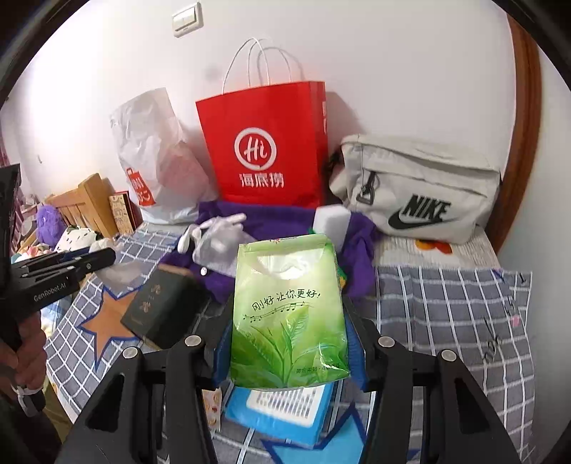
Measured across, the green packet seen at x=288, y=331 comes to 0.050 meters.
The segment joining the Nike bag seen at x=417, y=189 and the green packet seen at x=288, y=331 has a length of 0.343 meters.
In camera coordinates, the green packet seen at x=288, y=331 has a depth of 0.091 meters.
In camera coordinates, the Nike bag seen at x=417, y=189 has a depth of 0.322 meters.
